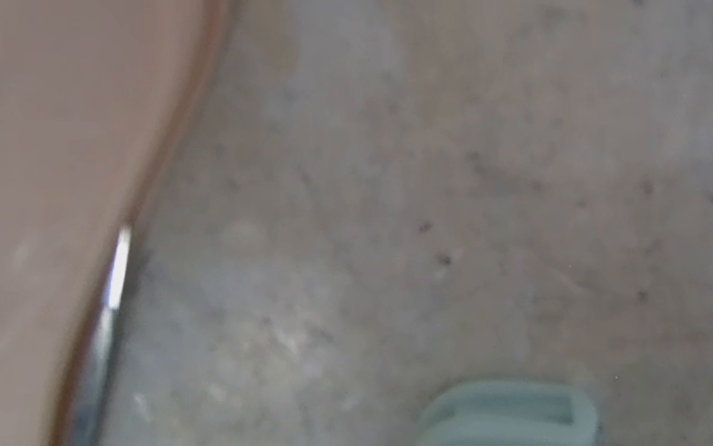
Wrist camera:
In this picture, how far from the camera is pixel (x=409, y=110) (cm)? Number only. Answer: 6.3
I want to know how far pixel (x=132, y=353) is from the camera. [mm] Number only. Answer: 83
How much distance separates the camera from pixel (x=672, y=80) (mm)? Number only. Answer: 55
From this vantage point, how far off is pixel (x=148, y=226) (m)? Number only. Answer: 0.075
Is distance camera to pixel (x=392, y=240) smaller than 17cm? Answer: Yes.
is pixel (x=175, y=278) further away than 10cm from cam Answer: No.
